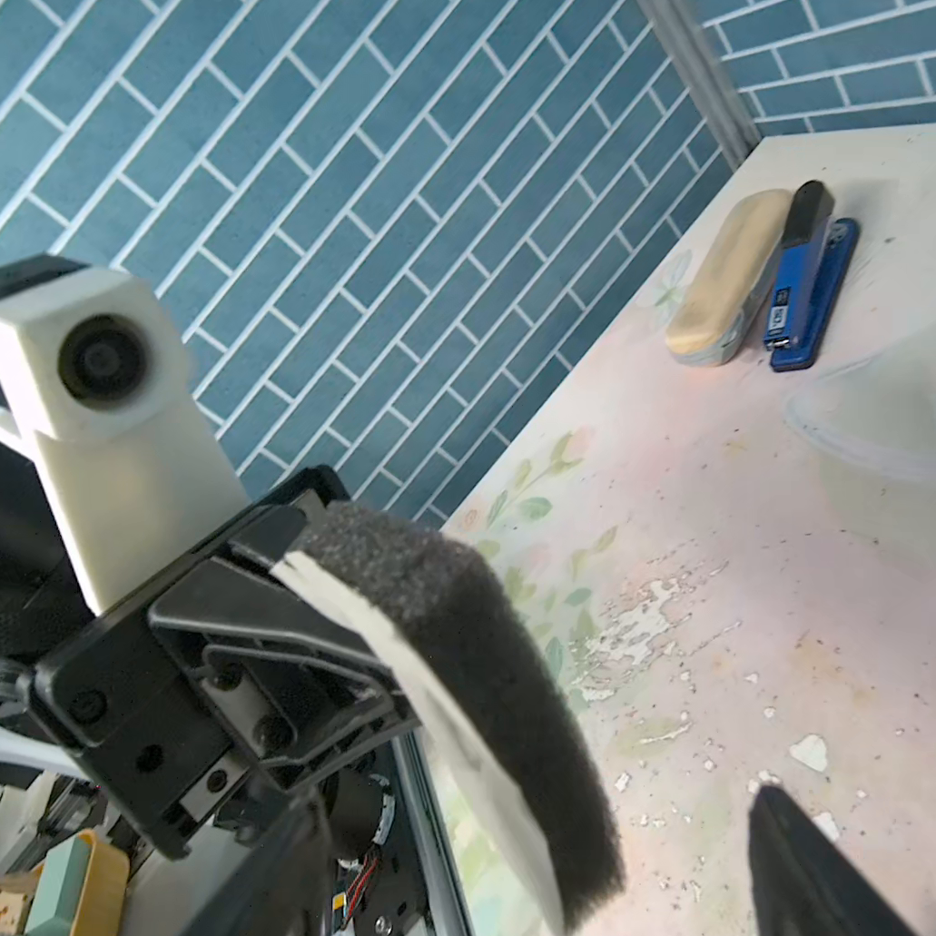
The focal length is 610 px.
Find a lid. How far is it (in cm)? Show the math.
Location: (735, 261)
Edge pixels: (685, 355), (775, 190)
Span in the image = sqrt((775 - 685)^2 + (355 - 190)^2) = 188 px
Real span: about 16.9 cm
Distance from the camera = focal length * real span / span in the image = 610 * 16.9 / 188 = 54.8 cm
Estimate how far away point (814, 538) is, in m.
0.41
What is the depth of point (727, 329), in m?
0.53
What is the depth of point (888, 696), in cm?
33.3
